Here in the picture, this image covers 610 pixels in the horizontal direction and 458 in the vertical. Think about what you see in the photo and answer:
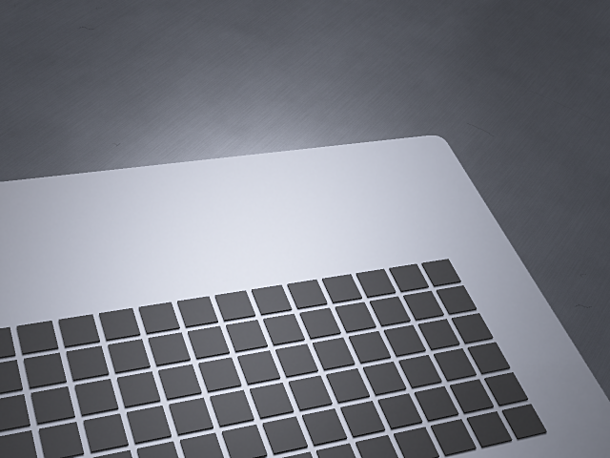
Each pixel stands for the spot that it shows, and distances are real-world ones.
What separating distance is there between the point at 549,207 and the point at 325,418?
0.22m

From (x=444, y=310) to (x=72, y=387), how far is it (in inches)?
7.48

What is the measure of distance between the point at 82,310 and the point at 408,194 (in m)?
0.20

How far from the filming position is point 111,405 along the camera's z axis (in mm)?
468

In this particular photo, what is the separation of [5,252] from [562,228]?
31.3 cm

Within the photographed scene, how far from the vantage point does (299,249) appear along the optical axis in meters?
0.56

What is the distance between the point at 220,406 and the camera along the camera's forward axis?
1.566ft

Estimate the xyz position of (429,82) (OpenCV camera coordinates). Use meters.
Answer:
(0.081, -0.096, 0.698)

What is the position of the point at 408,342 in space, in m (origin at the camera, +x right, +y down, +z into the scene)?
(0.051, 0.055, 0.523)

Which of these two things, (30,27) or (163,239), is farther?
(30,27)

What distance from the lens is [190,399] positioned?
0.48 metres

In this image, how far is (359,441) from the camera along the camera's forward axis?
477mm

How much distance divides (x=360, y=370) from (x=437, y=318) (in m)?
0.06

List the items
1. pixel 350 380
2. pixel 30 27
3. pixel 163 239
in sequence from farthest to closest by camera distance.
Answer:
pixel 30 27 → pixel 163 239 → pixel 350 380

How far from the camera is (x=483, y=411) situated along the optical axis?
0.50 meters

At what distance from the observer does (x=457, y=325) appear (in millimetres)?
536

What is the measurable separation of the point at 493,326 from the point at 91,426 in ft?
0.68

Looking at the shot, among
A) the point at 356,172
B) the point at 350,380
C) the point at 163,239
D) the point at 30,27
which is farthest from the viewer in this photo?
the point at 30,27

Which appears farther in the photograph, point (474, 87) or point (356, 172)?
point (474, 87)

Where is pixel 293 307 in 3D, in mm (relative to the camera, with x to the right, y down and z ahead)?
(-6, 39, 527)

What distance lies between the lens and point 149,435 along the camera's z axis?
1.511 feet

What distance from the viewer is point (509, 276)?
0.57 metres

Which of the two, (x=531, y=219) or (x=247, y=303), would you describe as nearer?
(x=247, y=303)
